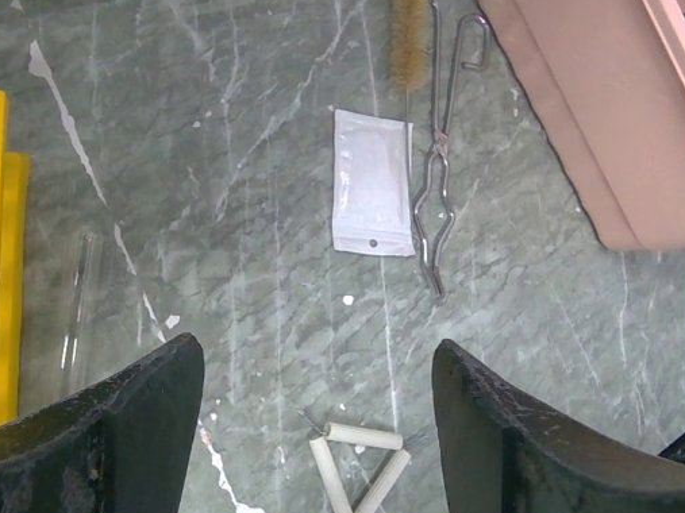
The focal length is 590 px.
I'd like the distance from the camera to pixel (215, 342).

It's about 343 millimeters away.

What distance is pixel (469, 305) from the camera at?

Around 420 millimeters.

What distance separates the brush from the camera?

437 millimeters or so.

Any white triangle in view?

Yes

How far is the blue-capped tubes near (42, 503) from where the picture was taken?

I don't see any blue-capped tubes in this image.

